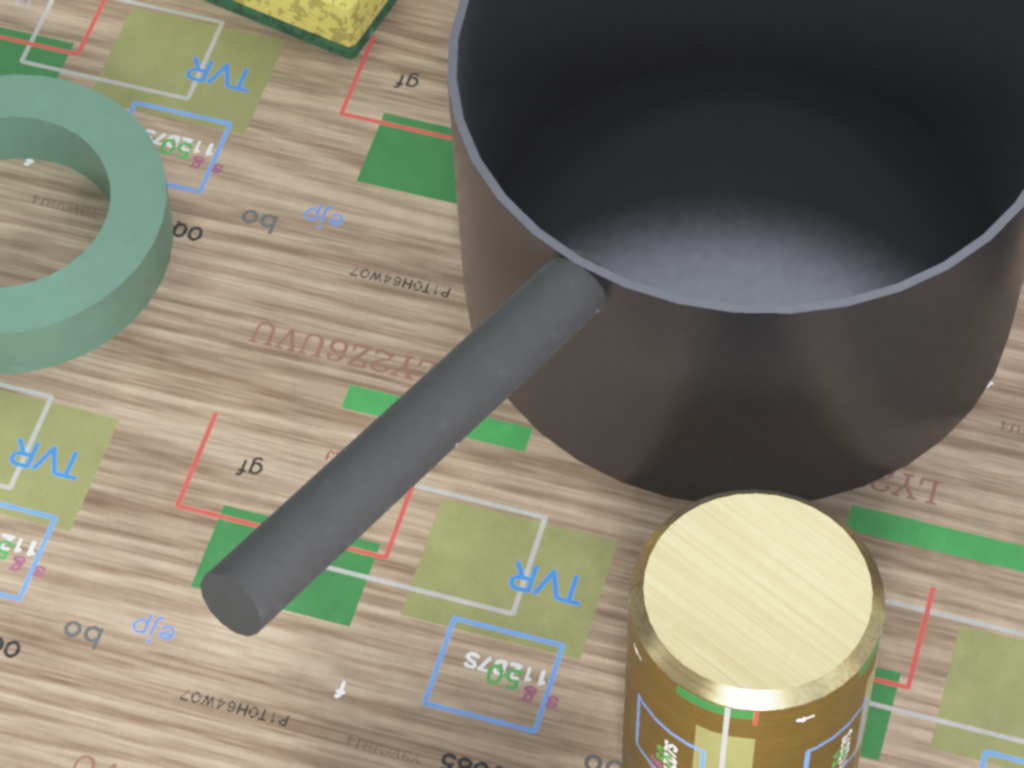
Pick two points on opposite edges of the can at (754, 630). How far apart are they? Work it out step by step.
True size ≈ 7.2 cm
Edge pixels: (628, 625), (880, 636)
Apparent size = √((880 − 628)² + (636 − 625)²) = 252 px
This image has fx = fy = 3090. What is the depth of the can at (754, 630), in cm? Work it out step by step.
Depth = focal length × true size ÷ apparent size = 3090 × 7.2 ÷ 252 = 88.3 cm
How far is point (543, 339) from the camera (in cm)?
93.7
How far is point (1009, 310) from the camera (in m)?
1.033
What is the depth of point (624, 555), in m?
1.028
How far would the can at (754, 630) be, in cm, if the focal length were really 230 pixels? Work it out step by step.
Depth = focal length × true size ÷ apparent size = 230 × 7.2 ÷ 252 = 6.6 cm
